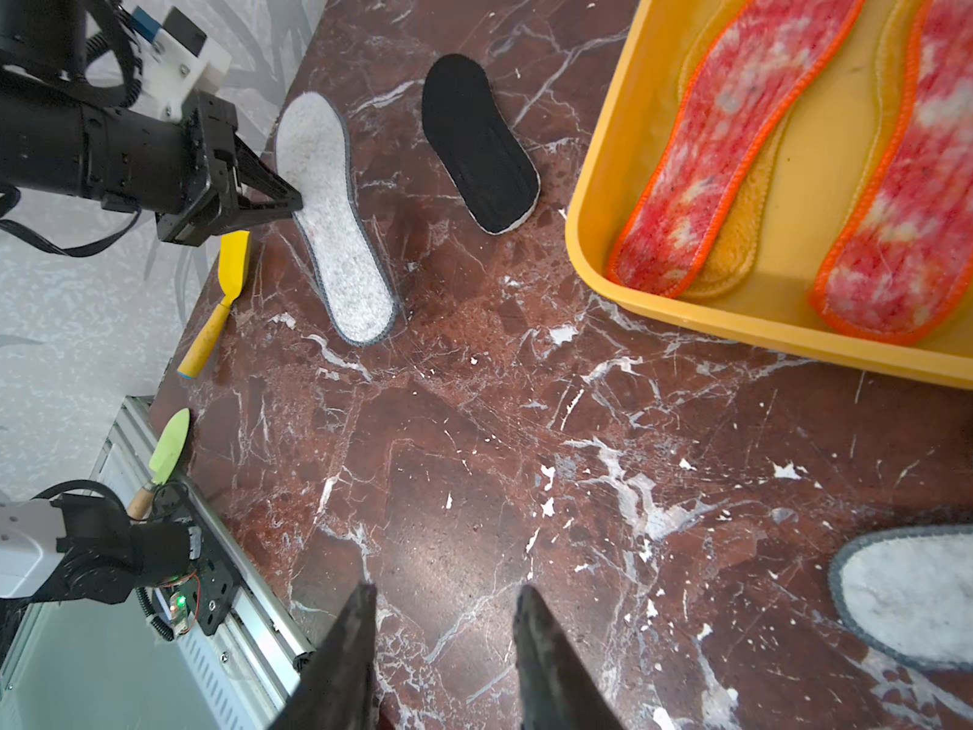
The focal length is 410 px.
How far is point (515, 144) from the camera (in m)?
0.369
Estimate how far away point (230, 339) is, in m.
0.558
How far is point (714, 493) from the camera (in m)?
0.253
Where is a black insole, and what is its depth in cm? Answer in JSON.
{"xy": [475, 145], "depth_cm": 39.7}
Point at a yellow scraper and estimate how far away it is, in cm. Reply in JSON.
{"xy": [196, 363], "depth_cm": 54.4}
